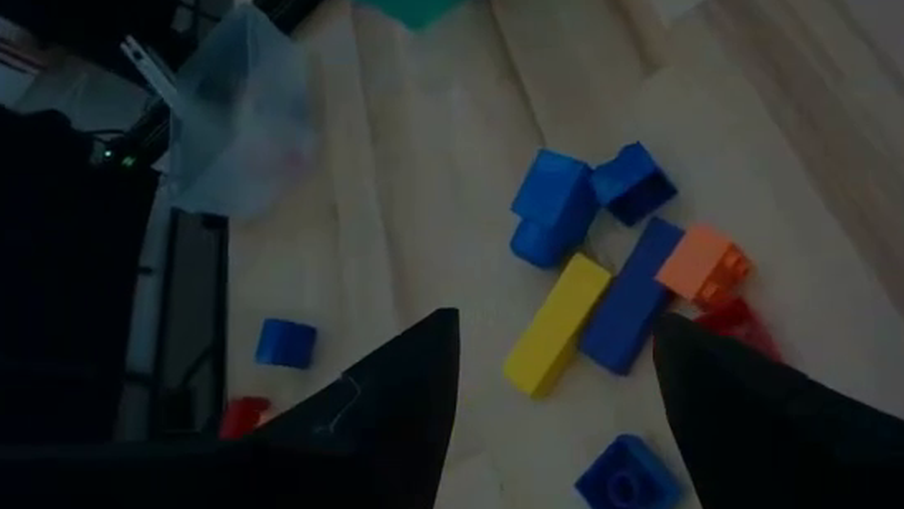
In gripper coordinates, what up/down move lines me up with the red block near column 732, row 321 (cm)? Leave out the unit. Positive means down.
5.3

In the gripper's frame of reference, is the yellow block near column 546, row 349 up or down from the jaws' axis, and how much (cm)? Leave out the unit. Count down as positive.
9.2

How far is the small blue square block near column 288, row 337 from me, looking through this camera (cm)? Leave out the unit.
37.8

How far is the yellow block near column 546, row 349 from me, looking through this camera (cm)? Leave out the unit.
27.1

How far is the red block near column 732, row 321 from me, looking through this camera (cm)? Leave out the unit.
21.9

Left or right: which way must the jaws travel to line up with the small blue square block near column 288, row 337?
left

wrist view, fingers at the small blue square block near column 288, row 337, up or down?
down

